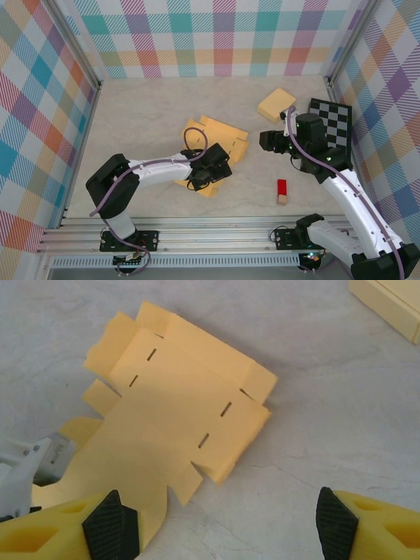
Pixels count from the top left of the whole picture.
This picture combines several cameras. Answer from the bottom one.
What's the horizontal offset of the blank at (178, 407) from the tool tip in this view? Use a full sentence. With respect to the gripper tips, the lateral displacement of the blank at (178, 407) is 1.8in left.
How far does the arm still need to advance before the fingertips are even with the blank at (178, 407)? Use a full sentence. To be level with the blank at (178, 407), the gripper must still advance 10.7in.
